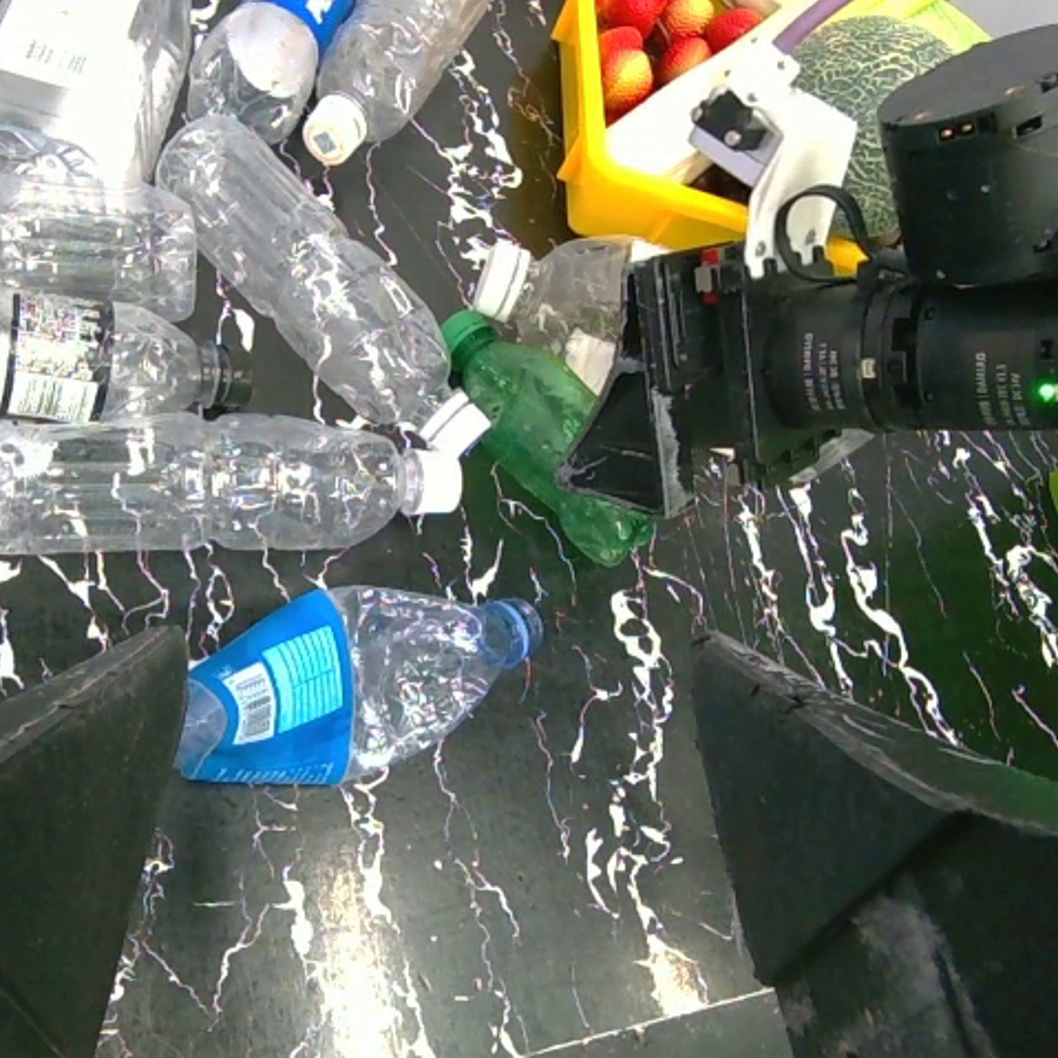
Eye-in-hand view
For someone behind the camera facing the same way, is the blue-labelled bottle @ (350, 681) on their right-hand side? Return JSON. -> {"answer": "no"}
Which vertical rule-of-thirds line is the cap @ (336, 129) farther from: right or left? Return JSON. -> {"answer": "right"}
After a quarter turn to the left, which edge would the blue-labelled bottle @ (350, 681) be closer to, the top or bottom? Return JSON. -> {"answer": "bottom"}
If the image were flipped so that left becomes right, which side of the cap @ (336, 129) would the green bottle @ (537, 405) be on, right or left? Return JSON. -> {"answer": "left"}
